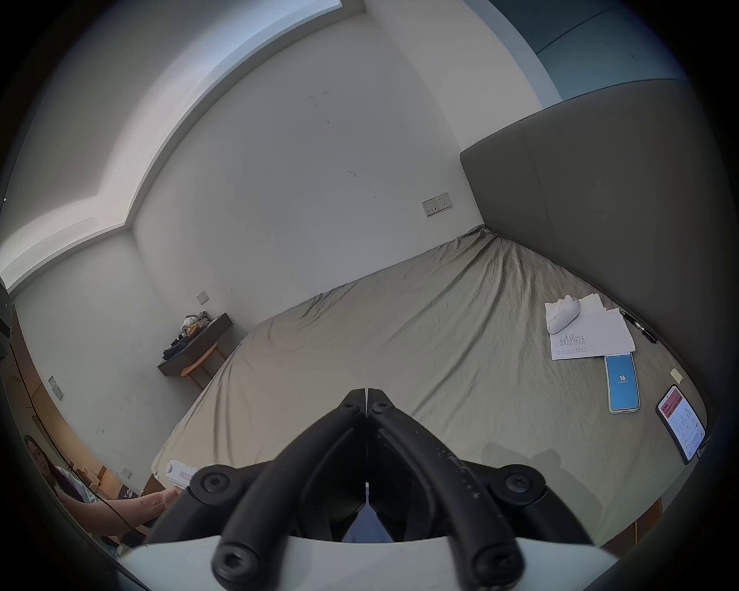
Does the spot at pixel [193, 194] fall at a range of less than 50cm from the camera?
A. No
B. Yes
A
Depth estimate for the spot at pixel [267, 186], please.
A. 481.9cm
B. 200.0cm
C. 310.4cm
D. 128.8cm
D
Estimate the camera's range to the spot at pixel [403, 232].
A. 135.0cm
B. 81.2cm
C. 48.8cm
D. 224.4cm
A
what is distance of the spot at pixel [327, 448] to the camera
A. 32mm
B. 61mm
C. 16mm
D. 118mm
B
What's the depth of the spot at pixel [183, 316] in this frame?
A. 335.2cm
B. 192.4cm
B
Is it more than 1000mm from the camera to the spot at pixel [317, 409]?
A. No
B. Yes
A
